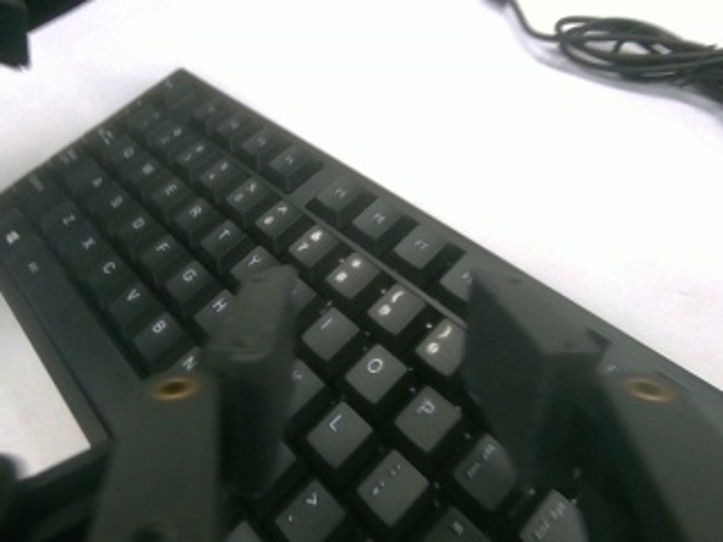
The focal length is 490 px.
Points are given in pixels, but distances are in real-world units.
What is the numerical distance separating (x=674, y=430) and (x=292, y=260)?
0.410 ft

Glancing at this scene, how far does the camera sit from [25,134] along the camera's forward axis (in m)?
0.266

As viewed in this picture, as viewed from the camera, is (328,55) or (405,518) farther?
(328,55)

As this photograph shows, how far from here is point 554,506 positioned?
0.113 metres

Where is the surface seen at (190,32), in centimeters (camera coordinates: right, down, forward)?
(-10.8, -15.1, 30.5)

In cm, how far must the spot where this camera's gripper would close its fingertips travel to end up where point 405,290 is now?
3.9

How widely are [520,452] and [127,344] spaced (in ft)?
0.432

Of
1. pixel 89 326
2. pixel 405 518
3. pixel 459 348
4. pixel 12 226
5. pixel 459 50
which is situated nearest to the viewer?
pixel 405 518

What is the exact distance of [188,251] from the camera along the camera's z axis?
0.583ft

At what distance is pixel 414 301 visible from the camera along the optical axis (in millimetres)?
148

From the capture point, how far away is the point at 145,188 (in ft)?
0.645

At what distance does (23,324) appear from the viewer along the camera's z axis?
17.3 cm

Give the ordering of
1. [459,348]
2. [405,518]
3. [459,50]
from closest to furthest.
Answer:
[405,518] → [459,348] → [459,50]

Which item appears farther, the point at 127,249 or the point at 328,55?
the point at 328,55

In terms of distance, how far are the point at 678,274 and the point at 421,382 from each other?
0.099 meters

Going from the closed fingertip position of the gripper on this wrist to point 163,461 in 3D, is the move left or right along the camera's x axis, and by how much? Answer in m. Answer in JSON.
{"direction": "left", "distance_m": 0.026}

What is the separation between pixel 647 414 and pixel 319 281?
111 millimetres

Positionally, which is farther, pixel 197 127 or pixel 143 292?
pixel 197 127

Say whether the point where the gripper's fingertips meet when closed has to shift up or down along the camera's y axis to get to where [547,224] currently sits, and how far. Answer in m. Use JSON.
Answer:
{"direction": "up", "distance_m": 0.024}

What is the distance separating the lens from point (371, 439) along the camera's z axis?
128 millimetres

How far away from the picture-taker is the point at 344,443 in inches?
5.03

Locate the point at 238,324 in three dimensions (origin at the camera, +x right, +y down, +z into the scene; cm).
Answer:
(-2.0, 0.9, 8.0)

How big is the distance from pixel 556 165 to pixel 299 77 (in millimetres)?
141

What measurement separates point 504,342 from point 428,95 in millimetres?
185

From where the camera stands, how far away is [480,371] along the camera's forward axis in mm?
90

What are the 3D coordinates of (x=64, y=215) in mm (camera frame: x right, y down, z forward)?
(-122, -23, 195)

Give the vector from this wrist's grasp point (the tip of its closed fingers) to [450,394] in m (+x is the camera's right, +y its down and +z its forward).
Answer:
(0.021, 0.027, 0.021)
